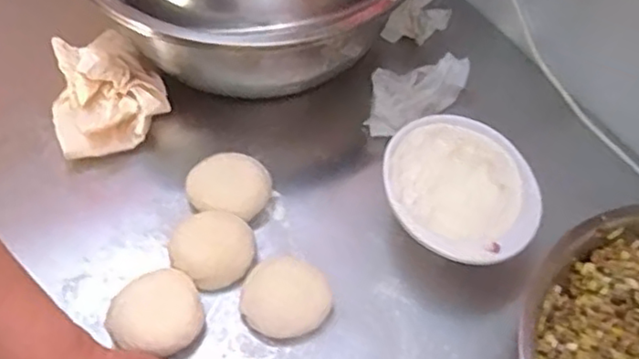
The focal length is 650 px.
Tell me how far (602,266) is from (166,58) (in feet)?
1.317

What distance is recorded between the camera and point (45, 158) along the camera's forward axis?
22.75 inches

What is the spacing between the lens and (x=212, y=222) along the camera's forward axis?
0.532 m

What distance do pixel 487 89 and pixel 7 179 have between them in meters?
0.452

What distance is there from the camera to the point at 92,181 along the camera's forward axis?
56.5 cm

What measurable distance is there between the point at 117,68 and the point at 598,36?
0.439 meters

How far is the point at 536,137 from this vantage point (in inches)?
24.26

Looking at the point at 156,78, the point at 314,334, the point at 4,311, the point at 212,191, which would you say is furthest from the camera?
the point at 156,78

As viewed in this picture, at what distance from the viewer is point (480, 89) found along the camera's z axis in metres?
0.646

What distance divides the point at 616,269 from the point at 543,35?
261mm

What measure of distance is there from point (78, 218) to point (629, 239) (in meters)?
0.441

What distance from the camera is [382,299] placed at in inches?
20.44

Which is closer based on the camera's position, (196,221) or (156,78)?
(196,221)

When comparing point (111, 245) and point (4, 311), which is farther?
point (111, 245)

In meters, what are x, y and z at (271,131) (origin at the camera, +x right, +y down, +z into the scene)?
(-0.046, -0.046, 0.631)

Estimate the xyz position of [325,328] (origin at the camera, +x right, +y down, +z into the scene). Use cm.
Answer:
(0.5, 11.4, 49.9)

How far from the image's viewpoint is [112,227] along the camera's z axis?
21.41 inches

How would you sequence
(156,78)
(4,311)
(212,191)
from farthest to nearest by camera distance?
(156,78), (212,191), (4,311)

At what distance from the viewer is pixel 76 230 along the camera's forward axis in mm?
543

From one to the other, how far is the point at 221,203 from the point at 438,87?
0.791 feet

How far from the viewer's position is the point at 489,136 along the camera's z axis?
54.2cm

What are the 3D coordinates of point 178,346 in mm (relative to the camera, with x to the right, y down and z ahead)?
(-102, 120, 470)

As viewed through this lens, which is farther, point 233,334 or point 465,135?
point 465,135
